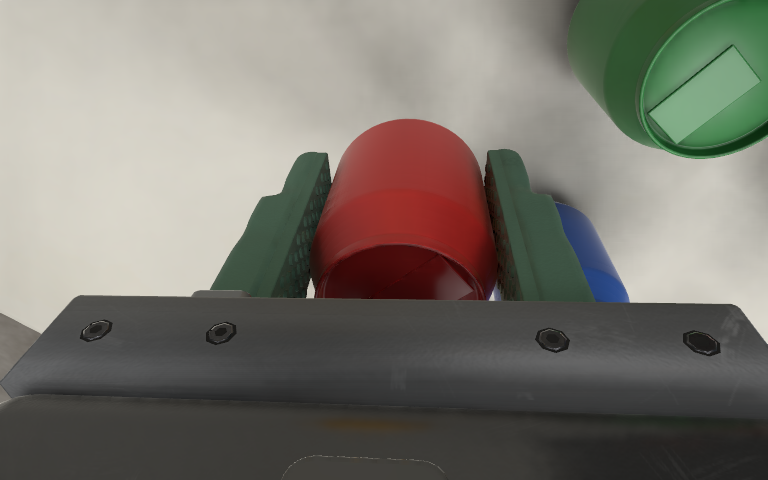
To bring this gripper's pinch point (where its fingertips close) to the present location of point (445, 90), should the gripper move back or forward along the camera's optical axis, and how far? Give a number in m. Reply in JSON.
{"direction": "forward", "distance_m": 0.042}

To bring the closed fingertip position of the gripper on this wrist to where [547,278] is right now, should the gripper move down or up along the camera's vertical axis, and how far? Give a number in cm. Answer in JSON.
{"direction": "down", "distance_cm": 2.9}

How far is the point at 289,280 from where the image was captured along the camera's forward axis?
112mm

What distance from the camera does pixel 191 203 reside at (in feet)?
0.815

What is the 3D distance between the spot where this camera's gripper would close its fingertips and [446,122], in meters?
0.062

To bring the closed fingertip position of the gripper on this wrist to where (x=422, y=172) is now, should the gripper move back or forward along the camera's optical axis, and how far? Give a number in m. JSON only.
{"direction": "back", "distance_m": 0.038}

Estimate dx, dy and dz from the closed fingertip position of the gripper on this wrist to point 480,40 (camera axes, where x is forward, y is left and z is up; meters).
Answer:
(0.029, -0.031, 0.059)

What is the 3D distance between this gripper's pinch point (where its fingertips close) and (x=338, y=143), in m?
0.071

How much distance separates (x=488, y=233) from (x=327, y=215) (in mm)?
42

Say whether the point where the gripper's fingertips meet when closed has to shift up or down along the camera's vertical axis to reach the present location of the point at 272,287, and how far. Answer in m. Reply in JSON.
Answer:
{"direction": "down", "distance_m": 0.032}

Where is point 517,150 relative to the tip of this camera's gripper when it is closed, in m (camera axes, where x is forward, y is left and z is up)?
(0.055, -0.053, 0.020)

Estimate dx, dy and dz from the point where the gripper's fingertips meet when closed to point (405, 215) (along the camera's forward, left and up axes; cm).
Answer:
(-5.0, 0.3, -1.6)

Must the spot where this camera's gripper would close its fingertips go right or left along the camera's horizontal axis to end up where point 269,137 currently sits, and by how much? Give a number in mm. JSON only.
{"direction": "left", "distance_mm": 62}

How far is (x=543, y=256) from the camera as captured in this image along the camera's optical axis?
0.106m

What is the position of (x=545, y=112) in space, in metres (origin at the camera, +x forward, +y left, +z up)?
(0.207, -0.070, 0.055)

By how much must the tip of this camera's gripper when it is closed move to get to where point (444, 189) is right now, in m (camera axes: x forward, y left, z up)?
(-0.042, -0.007, -0.009)

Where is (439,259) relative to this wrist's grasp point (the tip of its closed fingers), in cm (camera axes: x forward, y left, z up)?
(-5.2, -0.5, -2.6)

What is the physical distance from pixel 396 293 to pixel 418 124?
6.0 centimetres

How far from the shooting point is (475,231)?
0.386 feet

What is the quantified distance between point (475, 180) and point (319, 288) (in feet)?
0.188
